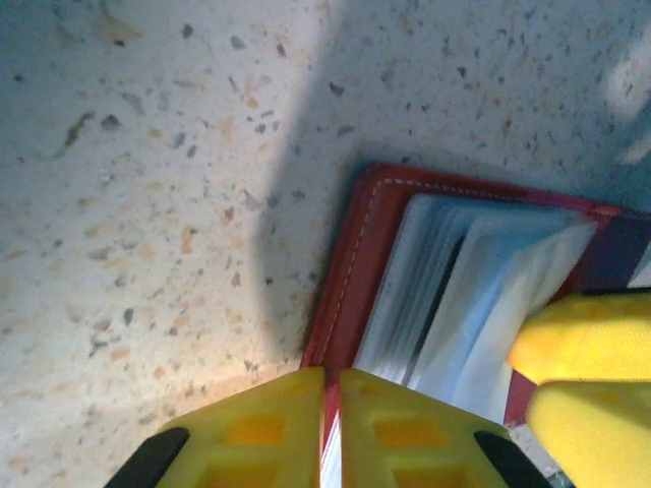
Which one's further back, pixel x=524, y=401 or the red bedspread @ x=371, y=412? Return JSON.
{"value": null}

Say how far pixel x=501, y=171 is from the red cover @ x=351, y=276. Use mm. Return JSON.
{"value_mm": 53}

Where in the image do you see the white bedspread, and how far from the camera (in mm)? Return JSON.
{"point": null, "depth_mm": null}

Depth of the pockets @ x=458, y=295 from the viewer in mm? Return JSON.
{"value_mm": 97}

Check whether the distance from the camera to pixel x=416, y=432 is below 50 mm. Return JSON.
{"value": false}

